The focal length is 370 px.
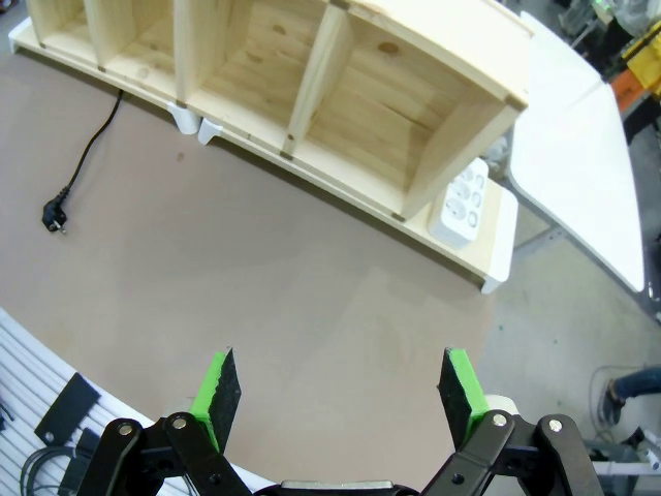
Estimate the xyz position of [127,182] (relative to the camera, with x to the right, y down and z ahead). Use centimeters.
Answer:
(-31.3, -11.5, 51.2)

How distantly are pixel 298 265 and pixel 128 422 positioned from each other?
45.9cm

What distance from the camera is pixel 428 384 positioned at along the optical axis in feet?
1.777

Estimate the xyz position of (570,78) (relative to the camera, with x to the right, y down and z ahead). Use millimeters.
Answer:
(948, -707, 1141)

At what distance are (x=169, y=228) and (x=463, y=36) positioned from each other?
17.80 inches

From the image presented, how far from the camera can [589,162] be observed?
945 mm

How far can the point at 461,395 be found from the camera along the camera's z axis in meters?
0.109

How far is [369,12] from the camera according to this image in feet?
0.963

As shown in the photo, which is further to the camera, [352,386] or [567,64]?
[567,64]

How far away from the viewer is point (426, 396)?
534mm

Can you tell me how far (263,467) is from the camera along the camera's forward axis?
1.434 feet

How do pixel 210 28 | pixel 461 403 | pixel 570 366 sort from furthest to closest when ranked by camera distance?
pixel 570 366 → pixel 210 28 → pixel 461 403

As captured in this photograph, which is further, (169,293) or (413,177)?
(413,177)

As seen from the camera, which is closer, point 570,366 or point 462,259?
point 462,259

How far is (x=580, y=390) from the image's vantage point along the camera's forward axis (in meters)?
1.766

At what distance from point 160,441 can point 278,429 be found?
0.411 metres

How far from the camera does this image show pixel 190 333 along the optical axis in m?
0.471

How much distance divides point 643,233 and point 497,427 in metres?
3.726

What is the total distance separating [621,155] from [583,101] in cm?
24.9

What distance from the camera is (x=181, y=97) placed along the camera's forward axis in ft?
1.632

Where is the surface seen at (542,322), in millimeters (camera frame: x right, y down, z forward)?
(1173, 363, 1822)

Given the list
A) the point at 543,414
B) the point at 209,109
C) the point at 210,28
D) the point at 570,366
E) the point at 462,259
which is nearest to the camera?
the point at 210,28

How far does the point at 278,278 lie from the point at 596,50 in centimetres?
470.1
